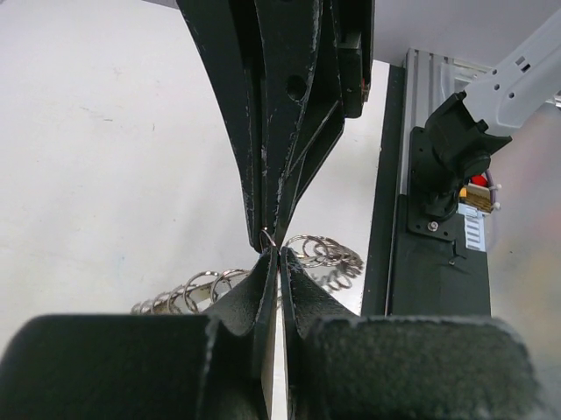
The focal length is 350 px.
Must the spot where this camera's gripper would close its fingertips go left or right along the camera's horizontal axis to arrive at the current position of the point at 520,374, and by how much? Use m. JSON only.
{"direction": "right", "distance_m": 0.023}

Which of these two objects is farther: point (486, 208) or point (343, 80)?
point (486, 208)

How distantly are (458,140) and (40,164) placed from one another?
539 millimetres

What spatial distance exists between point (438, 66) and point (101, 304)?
0.688m

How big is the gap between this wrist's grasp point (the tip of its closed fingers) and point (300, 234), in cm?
31.2

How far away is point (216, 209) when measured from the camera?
18.19 inches

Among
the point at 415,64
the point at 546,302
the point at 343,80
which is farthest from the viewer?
the point at 415,64

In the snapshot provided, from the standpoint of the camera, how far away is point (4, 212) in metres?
0.425

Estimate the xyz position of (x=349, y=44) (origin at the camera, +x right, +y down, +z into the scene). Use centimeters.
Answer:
(2.7, -7.1, 14.1)

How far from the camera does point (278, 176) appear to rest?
5.94 inches

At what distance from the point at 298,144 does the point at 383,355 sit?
12.3 cm

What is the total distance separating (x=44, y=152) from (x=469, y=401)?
22.41 inches

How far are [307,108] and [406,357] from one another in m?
0.134

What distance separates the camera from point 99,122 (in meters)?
0.504

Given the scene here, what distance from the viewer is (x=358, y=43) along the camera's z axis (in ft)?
0.466

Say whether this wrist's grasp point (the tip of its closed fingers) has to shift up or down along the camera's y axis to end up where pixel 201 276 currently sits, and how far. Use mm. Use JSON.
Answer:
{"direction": "down", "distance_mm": 56}

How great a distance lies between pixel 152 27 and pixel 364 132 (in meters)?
0.423

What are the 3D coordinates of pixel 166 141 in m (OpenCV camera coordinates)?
(-0.170, -0.109, 0.503)

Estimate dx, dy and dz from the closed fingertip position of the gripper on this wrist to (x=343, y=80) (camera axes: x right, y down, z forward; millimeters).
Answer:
(29, -78, 6)

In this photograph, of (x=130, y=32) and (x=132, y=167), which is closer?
(x=132, y=167)

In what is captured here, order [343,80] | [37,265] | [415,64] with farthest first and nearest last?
1. [415,64]
2. [37,265]
3. [343,80]

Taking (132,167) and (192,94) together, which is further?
(192,94)

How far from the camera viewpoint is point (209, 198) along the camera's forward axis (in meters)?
0.468

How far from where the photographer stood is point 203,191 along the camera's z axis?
1.550ft

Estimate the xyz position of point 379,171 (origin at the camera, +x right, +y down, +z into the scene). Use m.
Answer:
(0.148, -0.068, 0.529)

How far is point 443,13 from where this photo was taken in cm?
60.2

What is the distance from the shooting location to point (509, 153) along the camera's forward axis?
0.573m
